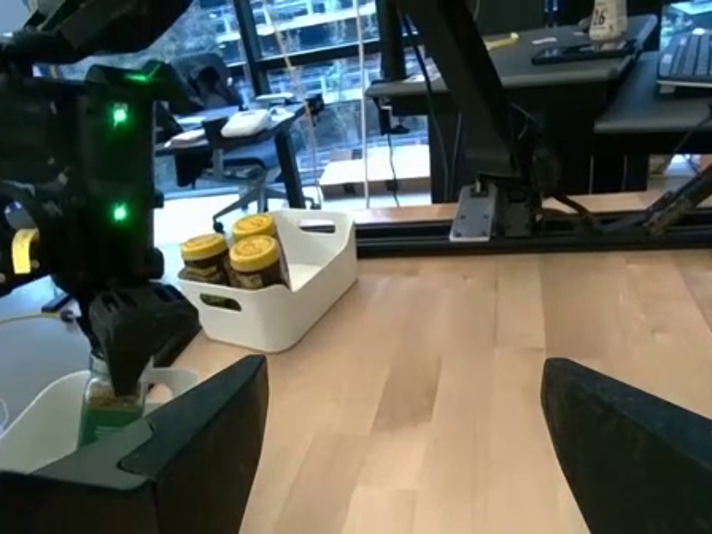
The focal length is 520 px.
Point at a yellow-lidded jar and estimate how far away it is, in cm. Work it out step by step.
Position in the image: (256, 263)
Endpoints: (251, 238), (262, 288)
Apparent size = sqrt((262 - 251)^2 + (288 - 238)^2) = 51 px
Real size: about 5.2 cm
Depth = focal length * real size / apparent size = 520 * 5.2 / 51 = 53.0 cm
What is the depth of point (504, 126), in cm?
54.4
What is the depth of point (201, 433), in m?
0.07
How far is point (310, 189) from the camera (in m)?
3.40
